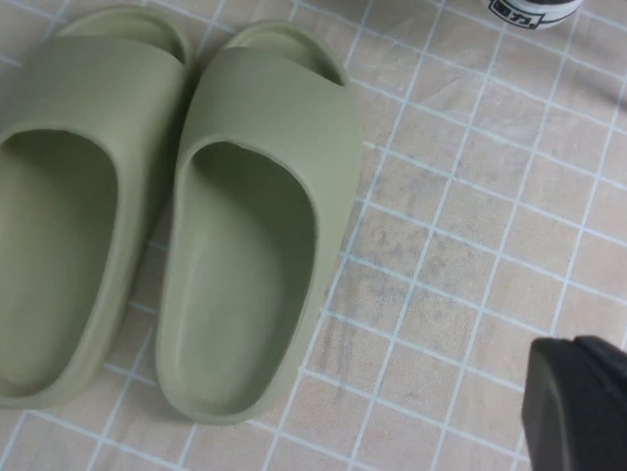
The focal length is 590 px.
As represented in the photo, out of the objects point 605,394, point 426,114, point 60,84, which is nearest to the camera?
point 605,394

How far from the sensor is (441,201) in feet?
1.316

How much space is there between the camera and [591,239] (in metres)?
0.402

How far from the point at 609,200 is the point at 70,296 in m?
0.360

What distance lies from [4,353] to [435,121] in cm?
31.0

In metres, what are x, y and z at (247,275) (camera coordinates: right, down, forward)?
(-0.041, 0.025, 0.364)

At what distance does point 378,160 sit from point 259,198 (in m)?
0.088

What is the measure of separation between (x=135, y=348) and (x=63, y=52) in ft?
0.593

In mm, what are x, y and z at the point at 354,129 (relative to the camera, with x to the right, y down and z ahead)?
(26, -66, 370)

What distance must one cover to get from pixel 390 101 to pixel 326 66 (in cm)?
5.3

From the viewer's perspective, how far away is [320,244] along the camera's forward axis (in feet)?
1.096

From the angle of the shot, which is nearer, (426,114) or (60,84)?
(60,84)

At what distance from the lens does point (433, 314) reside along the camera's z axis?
0.385 meters

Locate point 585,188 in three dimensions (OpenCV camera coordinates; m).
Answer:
(0.188, -0.033, 0.409)

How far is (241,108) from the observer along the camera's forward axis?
323 millimetres

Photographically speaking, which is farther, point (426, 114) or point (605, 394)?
point (426, 114)

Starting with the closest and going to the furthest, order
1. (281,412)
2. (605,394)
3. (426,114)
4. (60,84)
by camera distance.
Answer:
(605,394) < (60,84) < (281,412) < (426,114)

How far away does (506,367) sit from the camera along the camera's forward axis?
381 mm

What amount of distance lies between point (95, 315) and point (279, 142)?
0.470 feet

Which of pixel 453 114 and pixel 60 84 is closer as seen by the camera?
pixel 60 84

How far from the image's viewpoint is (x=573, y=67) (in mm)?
425

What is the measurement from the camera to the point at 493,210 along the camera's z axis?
402 mm

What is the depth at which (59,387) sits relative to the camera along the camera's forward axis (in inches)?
13.23
